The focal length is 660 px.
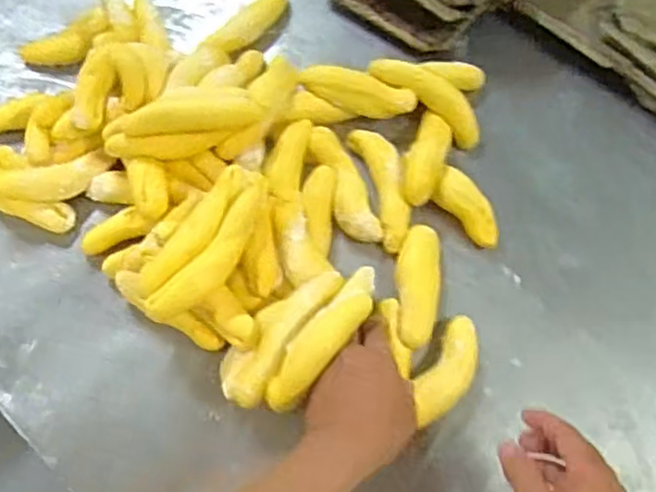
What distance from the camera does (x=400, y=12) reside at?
2.514 ft

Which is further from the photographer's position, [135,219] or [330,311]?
[135,219]

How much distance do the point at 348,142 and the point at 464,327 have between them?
0.726ft

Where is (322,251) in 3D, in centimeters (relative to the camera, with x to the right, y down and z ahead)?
(-0.6, 0.5, 62.4)

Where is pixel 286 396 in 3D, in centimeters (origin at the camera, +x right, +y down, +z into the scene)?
(-3.4, 12.3, 53.9)

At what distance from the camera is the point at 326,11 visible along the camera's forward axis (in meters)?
0.781

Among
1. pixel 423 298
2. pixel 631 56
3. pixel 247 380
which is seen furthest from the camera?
pixel 631 56

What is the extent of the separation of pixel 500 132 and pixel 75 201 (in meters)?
0.452

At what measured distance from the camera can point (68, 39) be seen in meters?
0.718

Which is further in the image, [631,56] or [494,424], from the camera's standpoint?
[631,56]

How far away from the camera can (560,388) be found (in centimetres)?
60.8

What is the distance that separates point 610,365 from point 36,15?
74.6 centimetres

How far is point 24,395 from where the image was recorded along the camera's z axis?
58.6 centimetres

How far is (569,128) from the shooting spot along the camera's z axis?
0.735m

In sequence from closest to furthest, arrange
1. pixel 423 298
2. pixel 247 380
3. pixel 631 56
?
pixel 247 380
pixel 423 298
pixel 631 56

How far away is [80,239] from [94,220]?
0.025 metres

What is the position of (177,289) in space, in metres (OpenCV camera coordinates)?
(-0.129, 0.037, 0.560)

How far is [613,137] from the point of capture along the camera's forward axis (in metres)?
0.732

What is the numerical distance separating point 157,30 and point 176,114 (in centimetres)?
16.0

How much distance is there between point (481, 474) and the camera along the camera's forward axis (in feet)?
1.870

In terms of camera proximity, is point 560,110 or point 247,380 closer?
point 247,380

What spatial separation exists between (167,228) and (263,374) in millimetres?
156

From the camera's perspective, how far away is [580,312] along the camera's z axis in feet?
2.117
